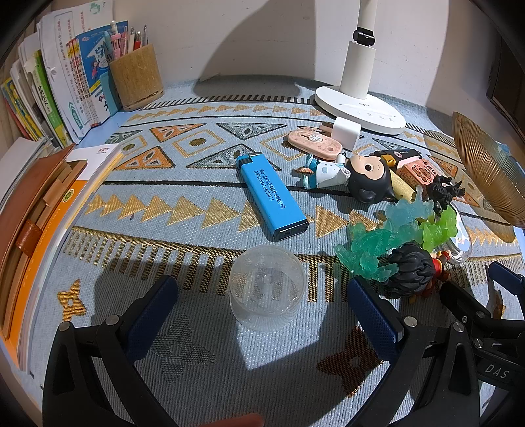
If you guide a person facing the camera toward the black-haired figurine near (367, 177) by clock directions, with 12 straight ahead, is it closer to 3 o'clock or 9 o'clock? 9 o'clock
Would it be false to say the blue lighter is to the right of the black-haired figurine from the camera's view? yes
